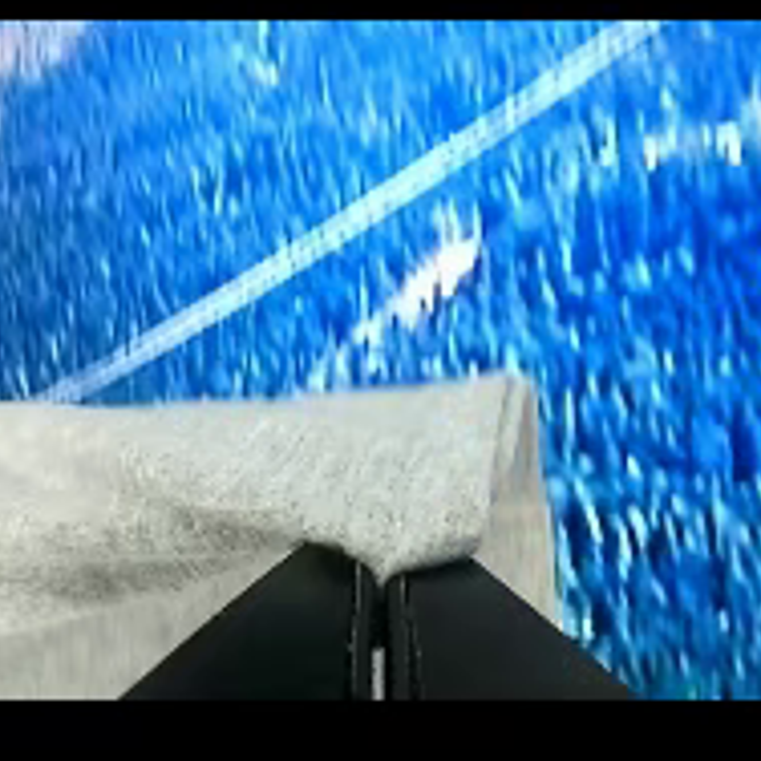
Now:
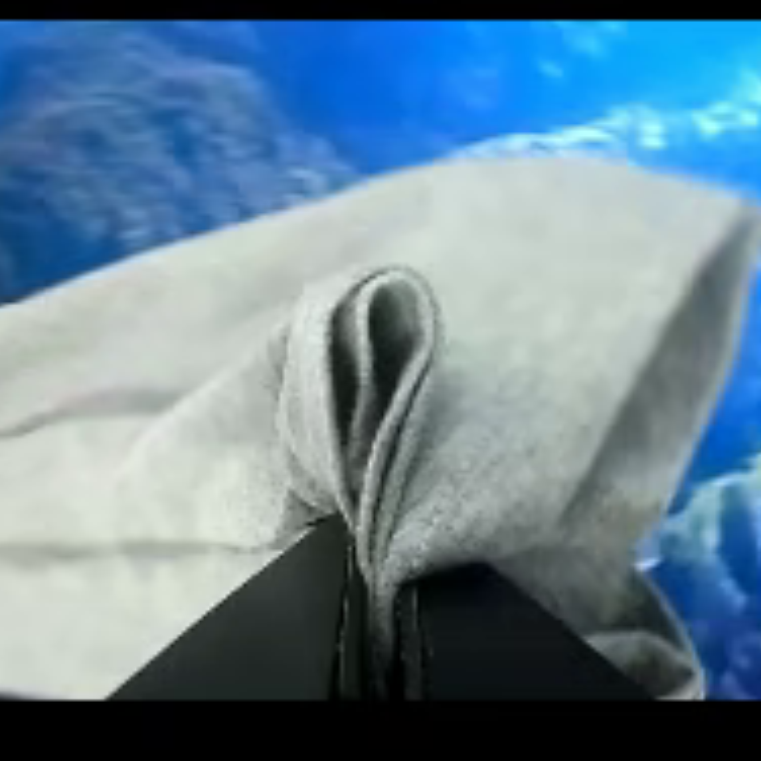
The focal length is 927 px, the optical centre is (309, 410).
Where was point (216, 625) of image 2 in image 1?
on the gripper
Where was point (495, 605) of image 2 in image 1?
on the gripper
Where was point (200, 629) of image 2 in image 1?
on the gripper
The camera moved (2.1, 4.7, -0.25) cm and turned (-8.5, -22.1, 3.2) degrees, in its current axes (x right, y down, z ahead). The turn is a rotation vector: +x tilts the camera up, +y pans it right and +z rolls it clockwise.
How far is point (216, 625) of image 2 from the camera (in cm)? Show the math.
Match in image 1: it moves with the camera, so can't triangulate
Depth ~ 12.1 cm
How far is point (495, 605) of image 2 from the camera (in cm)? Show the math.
Match in image 1: it moves with the camera, so can't triangulate
Depth ~ 12.7 cm
